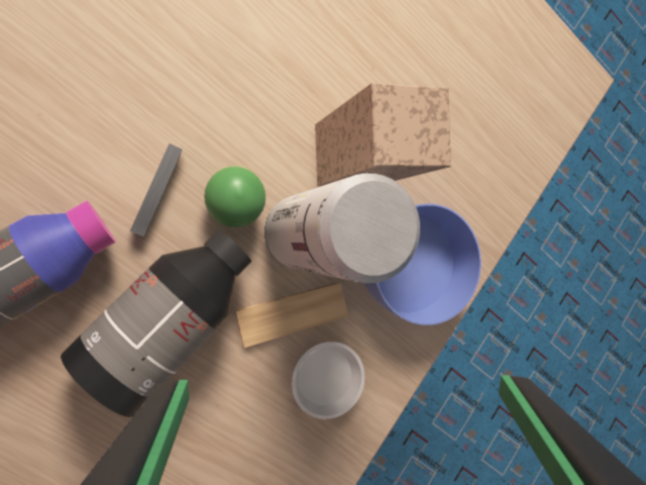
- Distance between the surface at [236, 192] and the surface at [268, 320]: 10 cm
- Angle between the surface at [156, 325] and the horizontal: 6°
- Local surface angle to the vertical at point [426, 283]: 90°
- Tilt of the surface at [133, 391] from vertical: 59°
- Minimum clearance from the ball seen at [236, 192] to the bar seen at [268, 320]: 6 cm
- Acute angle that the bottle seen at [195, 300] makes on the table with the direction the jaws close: 45°
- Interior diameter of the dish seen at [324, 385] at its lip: 5 cm
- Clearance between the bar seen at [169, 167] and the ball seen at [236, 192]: 2 cm
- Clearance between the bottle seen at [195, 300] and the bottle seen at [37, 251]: 2 cm
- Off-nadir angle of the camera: 18°
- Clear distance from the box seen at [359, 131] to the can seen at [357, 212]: 1 cm
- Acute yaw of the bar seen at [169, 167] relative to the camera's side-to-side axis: 67°
